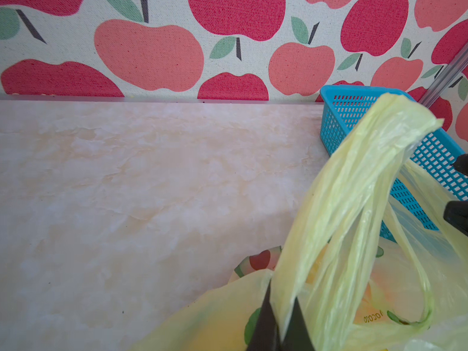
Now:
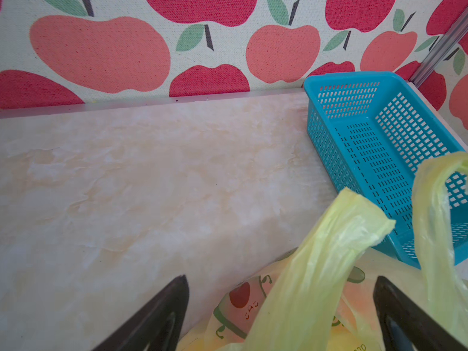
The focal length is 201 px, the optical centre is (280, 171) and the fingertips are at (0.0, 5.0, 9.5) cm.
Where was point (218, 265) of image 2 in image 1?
[233, 243]
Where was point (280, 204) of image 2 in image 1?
[293, 196]
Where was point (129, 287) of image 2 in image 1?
[150, 253]
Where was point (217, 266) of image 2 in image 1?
[231, 245]
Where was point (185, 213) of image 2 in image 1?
[205, 194]
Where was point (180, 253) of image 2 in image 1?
[198, 229]
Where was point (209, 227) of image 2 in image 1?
[226, 208]
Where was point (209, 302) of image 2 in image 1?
[223, 275]
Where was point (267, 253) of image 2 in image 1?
[279, 238]
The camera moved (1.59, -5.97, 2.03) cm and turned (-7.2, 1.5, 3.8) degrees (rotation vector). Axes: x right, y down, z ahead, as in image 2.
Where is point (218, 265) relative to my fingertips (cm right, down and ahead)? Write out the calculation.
Match in image 1: (233, 243)
Lens distortion: small
Corrected for the turn = (233, 243) rotated by (7.2, -1.5, -3.8) degrees = (233, 219)
Disparity in y = 219 - 265 = -46 px
Pixels from centre = 219 - 171 = 48 px
Depth = (focal length · move down - pixels from centre · move ahead) / disparity = (201 · (-5.97) - 48 · 2.03) / (-46) = (-1199.97 - 97.44) / (-46) = -1297.41 / (-46) = 28.2 cm
Right of the camera ≈ -8.7 cm
Down from the camera ≈ 12.3 cm
Offset = (right, down, depth) - fingertips = (-8.7, 12.3, 28.2) - (0.0, 5.0, 9.5) = (-8.7, 7.3, 18.7) cm
Between the fingers? no
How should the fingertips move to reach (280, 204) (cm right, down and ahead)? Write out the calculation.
Match in image 1: (293, 196)
Lens distortion: small
Corrected for the turn = (293, 196) rotated by (7.2, -1.5, -3.8) degrees = (288, 170)
Disparity in y = 170 - 204 = -34 px
Pixels from centre = 170 - 171 = -1 px
Depth = (focal length · move down - pixels from centre · move ahead) / disparity = (201 · (-5.97) - (-1) · 2.03) / (-34) = (-1199.97 - (-2.03)) / (-34) = -1197.94 / (-34) = 35.2 cm
Right of the camera ≈ -0.1 cm
Down from the camera ≈ 5.3 cm
Offset = (right, down, depth) - fingertips = (-0.1, 5.3, 35.2) - (0.0, 5.0, 9.5) = (-0.1, 0.3, 25.7) cm
Between the fingers? no
